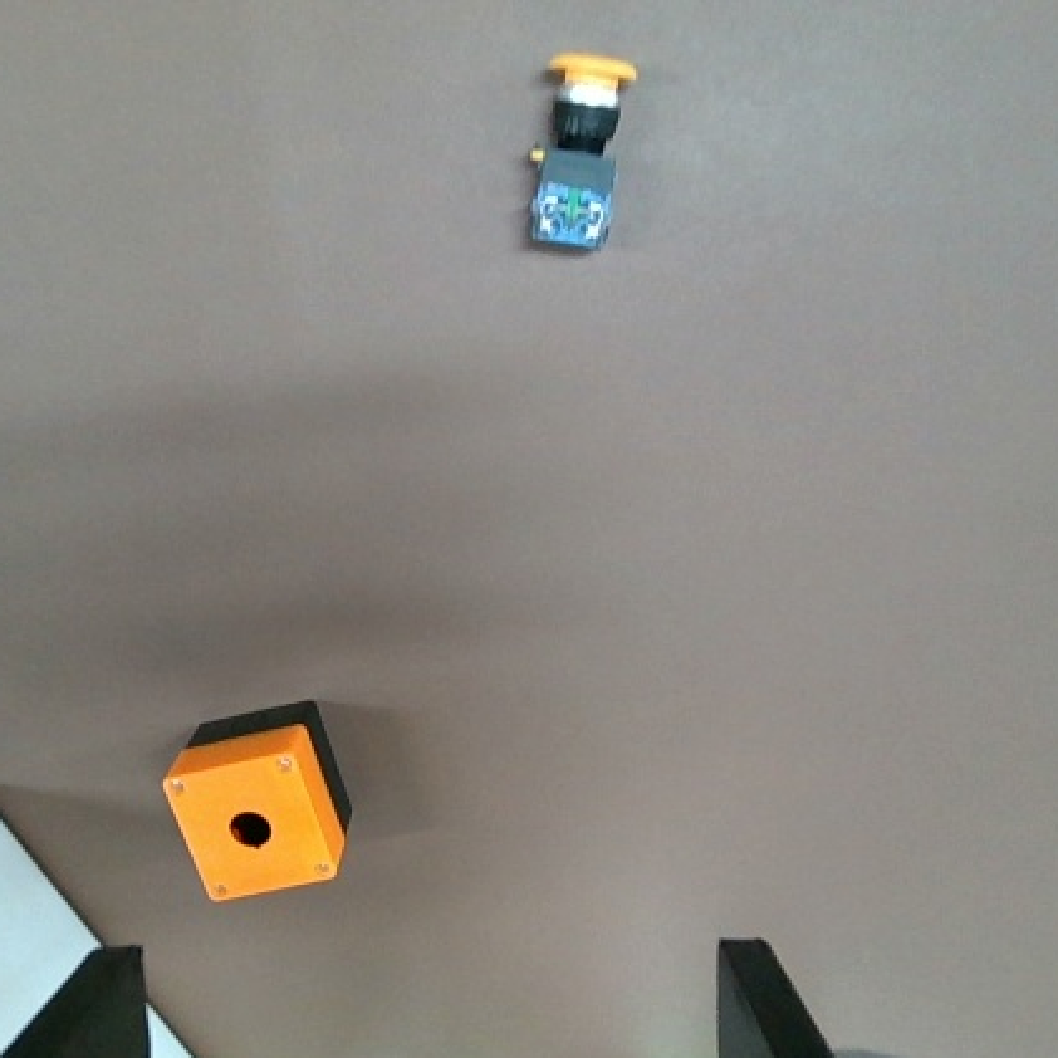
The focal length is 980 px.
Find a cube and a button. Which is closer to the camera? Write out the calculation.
Cube: at (260, 800), depth ≈ 49.7 cm
Button: at (571, 157), depth ≈ 42.5 cm
Compare the depths: 42.5 < 49.7
Answer: button
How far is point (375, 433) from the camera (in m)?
0.49
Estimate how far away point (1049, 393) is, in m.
0.48
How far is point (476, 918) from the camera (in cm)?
59.1
